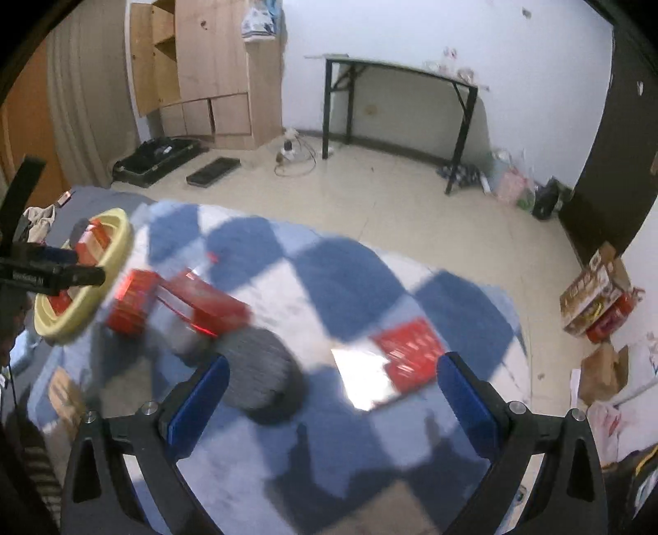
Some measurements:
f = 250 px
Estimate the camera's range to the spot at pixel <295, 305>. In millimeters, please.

259 millimeters

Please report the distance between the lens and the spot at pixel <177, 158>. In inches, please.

56.5 inches

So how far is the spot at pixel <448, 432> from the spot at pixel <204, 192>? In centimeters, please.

150.1 centimeters

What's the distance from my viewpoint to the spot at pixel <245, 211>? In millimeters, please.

1138 millimeters

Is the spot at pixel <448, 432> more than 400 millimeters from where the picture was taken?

no

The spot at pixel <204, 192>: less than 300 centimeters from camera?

yes

